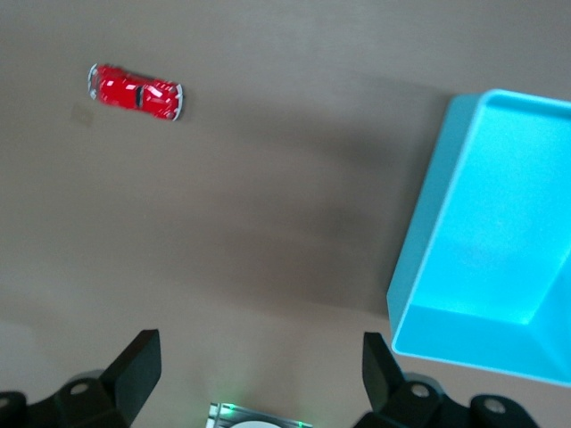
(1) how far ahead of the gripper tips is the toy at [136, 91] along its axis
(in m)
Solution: 0.265 m
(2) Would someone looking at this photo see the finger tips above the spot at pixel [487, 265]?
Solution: no
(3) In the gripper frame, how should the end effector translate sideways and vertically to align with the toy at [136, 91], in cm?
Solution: left 16.6 cm, up 17.7 cm
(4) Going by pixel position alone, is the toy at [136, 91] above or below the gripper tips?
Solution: above
